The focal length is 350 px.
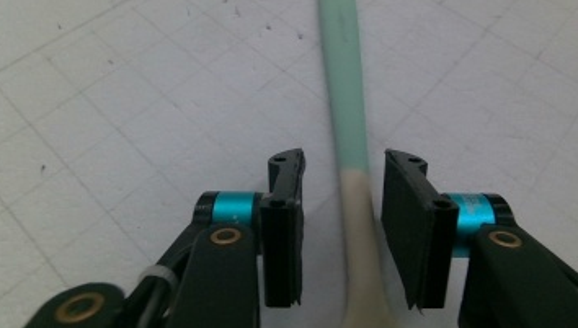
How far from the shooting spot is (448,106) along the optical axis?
5.05 inches

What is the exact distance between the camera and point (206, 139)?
0.122m

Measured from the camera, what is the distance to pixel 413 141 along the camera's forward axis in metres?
0.121

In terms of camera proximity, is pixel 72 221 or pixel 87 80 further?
pixel 87 80

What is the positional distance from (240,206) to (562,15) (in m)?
0.172

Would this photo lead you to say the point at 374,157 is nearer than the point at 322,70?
Yes

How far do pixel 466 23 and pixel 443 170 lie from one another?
76mm

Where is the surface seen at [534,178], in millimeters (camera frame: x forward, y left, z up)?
(114, -83, -5)

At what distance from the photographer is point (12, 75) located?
0.447ft

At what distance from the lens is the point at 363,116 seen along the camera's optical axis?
0.124m

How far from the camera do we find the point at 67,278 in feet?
0.332

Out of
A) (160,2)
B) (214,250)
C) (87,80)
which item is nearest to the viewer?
(214,250)

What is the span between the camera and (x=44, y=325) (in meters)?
0.051

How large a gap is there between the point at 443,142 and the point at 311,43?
65mm

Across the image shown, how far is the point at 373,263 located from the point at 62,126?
11.2cm

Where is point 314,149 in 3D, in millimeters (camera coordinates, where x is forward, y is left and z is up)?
(120, -9, 5)

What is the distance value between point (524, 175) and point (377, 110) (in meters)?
0.054

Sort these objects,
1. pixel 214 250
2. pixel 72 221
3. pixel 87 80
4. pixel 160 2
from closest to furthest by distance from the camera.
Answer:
1. pixel 214 250
2. pixel 72 221
3. pixel 87 80
4. pixel 160 2

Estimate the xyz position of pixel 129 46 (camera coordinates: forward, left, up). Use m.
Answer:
(0.143, 0.063, 0.047)

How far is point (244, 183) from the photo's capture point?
11.4 cm

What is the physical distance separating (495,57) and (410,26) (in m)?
0.037

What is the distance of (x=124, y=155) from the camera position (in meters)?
0.119
